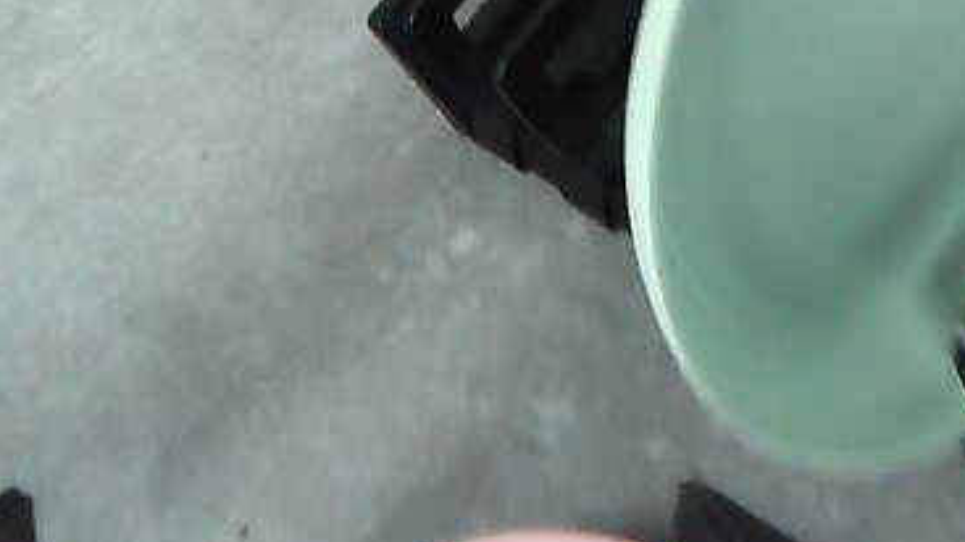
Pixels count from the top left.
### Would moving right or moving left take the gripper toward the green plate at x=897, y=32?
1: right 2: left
1

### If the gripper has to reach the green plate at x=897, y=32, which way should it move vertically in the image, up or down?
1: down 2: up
2

